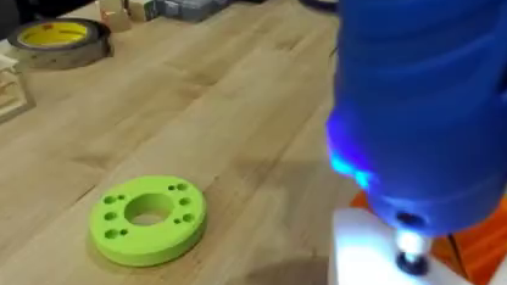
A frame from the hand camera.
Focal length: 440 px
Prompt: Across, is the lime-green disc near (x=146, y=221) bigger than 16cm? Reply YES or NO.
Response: NO

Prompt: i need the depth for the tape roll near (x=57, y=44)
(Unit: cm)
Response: It's roughly 58.3cm from the lens.

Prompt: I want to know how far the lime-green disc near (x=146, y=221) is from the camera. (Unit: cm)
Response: Close to 37.0cm.

